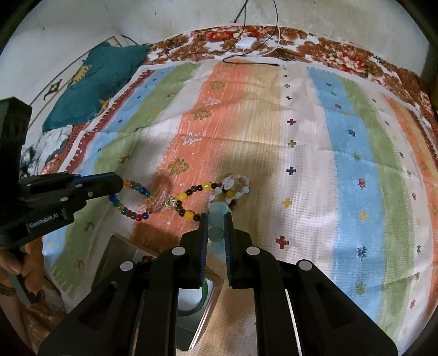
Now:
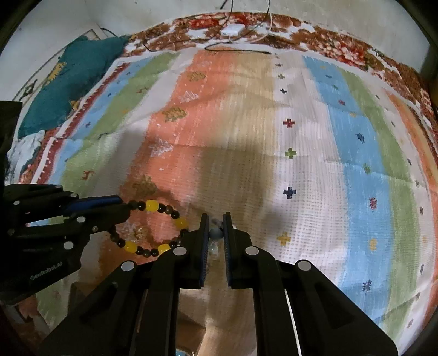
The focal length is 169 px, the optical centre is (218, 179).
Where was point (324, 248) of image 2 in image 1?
[319, 212]
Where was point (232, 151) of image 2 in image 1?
[247, 142]
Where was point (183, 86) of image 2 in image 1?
[206, 93]
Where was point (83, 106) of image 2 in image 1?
[112, 105]
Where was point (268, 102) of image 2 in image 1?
[275, 106]
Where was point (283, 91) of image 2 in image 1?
[288, 98]
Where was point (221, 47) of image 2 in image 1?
[237, 59]
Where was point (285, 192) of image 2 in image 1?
[287, 170]
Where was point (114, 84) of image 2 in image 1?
[141, 88]
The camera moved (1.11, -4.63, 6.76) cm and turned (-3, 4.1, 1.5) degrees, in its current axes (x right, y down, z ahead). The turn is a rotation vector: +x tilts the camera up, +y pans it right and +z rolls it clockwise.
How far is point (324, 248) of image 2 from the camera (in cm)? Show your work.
In image 1: (319, 212)
Lens distortion: too large to triangulate
Depth: about 15.5 cm
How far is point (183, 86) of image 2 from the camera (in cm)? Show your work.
In image 1: (206, 93)
Lens distortion: too large to triangulate
Depth: about 31.8 cm
